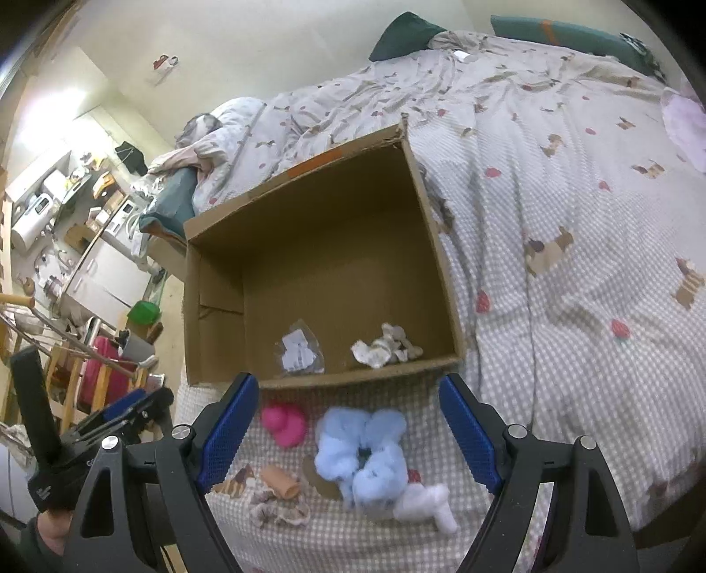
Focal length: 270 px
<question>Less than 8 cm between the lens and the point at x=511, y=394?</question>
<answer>no</answer>
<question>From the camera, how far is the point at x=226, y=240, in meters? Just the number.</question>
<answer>0.315</answer>
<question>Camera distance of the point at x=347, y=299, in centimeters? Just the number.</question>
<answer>30.5</answer>
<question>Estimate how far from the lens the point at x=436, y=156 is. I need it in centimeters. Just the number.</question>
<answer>36.9</answer>
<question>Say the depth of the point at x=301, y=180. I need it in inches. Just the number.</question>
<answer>9.3</answer>
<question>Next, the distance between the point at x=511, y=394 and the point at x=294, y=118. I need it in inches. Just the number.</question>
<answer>42.1</answer>
